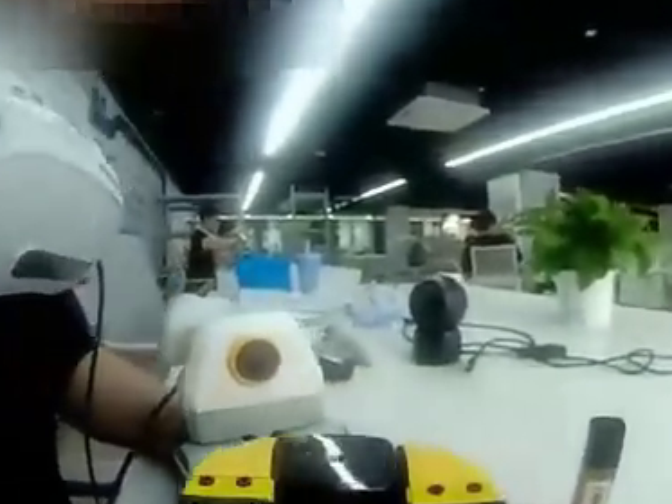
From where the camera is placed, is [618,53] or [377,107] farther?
[377,107]

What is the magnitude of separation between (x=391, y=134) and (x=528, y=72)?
2211 millimetres

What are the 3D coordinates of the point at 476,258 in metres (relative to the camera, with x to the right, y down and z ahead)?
(1.404, 0.060, 3.653)

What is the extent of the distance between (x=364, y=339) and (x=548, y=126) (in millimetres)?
4294

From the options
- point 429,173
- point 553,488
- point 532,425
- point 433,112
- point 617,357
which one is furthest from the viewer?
point 429,173

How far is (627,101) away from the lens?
113.55 inches

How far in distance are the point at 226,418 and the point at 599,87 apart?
4221 millimetres

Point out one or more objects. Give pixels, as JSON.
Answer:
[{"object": "thin dark cable", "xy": [99, 314]}]

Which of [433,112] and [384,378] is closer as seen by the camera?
[384,378]

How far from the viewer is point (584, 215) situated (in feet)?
2.25

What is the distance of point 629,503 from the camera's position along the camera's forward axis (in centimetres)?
16.7

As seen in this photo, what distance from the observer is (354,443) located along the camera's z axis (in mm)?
91

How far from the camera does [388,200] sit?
18.337 ft

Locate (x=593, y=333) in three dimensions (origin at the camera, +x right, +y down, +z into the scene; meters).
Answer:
(0.540, 0.171, 0.659)

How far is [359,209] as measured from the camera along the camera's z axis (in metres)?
5.68

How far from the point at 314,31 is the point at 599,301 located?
9.248ft

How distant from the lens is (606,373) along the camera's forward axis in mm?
437

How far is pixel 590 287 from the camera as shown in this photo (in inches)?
28.21
